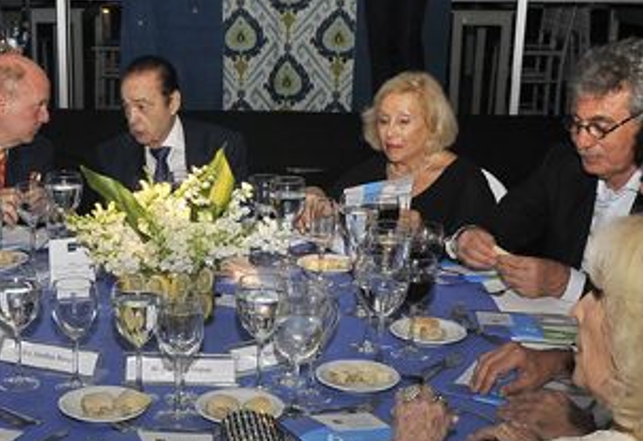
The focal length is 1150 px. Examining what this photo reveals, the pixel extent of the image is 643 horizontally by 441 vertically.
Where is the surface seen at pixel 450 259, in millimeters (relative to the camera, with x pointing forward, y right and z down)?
(3503, 378, 120)

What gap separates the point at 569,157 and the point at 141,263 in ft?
5.80

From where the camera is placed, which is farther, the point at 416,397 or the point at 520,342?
the point at 520,342

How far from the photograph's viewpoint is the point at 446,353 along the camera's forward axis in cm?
263

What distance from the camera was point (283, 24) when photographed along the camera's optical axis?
29.6 feet

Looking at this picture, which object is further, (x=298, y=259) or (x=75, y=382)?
(x=298, y=259)

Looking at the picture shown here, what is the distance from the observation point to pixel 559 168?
3806 millimetres

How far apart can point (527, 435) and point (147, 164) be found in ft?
7.75

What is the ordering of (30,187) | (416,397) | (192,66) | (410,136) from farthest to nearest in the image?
1. (192,66)
2. (410,136)
3. (30,187)
4. (416,397)

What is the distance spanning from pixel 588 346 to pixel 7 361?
4.19ft

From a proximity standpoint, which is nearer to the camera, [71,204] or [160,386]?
[160,386]

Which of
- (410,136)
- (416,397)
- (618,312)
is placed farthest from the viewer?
(410,136)

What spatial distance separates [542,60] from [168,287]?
31.8 feet

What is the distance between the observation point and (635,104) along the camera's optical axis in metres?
3.52

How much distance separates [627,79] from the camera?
3520 mm

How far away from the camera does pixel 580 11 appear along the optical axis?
10247 mm

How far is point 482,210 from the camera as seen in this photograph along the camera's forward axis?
12.8 ft

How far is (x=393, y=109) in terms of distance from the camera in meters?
3.87

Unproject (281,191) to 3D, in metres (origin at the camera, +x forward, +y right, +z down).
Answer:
(3.40, -0.12, -0.08)

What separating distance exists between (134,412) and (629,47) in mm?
2098

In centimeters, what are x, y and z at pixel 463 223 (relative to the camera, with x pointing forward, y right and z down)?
(386, 46, 1)

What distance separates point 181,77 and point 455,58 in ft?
7.89

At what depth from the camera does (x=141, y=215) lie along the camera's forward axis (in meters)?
2.51
